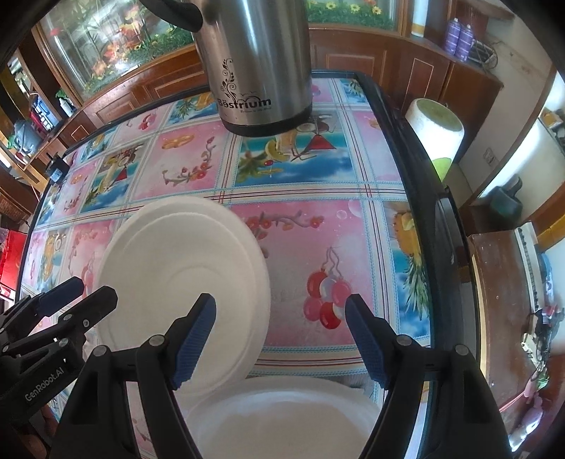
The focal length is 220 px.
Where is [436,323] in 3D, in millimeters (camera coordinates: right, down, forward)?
(129, 70, 136)

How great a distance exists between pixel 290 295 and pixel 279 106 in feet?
0.624

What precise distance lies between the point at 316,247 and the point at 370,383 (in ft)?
0.393

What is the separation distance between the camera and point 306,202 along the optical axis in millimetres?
195

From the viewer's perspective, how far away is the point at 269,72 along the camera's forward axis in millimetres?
166

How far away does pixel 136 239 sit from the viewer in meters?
0.151

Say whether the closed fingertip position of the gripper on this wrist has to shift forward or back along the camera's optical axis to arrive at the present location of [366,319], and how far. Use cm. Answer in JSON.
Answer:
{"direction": "back", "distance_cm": 4.1}

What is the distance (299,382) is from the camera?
94 mm

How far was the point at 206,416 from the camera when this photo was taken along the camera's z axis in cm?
8.7

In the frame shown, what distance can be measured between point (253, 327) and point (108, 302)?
0.339 feet

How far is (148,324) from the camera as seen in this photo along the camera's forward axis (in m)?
0.153

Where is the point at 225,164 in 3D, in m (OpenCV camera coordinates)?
(-0.061, -0.083, 0.227)

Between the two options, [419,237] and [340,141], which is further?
[340,141]

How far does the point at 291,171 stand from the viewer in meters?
0.211

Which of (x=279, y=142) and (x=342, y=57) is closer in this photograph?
(x=279, y=142)

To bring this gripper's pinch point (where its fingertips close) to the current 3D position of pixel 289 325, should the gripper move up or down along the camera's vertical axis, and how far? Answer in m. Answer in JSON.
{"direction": "down", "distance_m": 0.029}

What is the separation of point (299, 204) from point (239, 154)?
97 millimetres

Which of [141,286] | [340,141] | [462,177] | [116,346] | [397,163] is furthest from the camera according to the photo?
[462,177]

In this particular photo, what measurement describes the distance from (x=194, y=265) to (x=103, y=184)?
0.821ft

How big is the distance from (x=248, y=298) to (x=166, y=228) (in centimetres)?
8.7

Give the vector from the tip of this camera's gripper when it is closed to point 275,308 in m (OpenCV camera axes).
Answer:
(-0.005, 0.016, 0.032)

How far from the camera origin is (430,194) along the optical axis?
6.98 inches

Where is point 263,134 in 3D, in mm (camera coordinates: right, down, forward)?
(-19, -123, 235)

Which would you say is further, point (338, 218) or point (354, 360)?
point (338, 218)

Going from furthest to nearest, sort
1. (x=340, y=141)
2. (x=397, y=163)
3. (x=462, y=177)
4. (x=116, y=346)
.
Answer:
1. (x=462, y=177)
2. (x=340, y=141)
3. (x=397, y=163)
4. (x=116, y=346)

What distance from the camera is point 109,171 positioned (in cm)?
26.6

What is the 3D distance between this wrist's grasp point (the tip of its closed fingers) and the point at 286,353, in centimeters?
5.2
